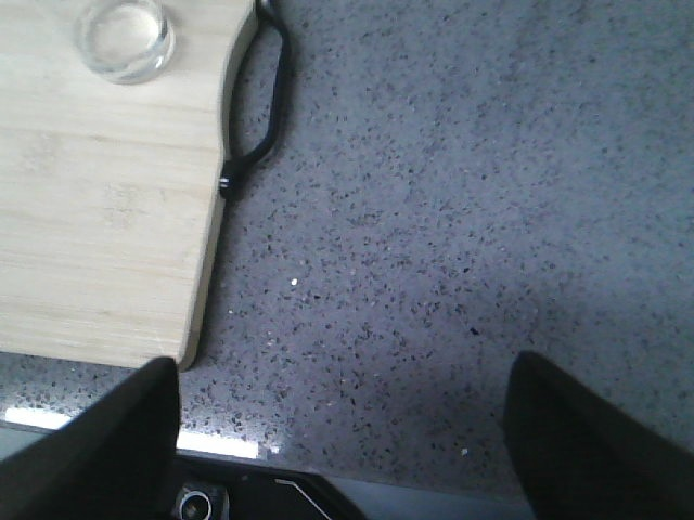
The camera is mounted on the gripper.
The spot at pixel x=102, y=205 lies at roughly 239 millimetres from the camera.
Looking through the camera, the spot at pixel x=526, y=276 is about 242 millimetres away.
The spot at pixel x=136, y=436 lies at roughly 85 millimetres from the camera.
Relative to the camera, the spot at pixel x=659, y=208 sits at a depth of 249 millimetres.
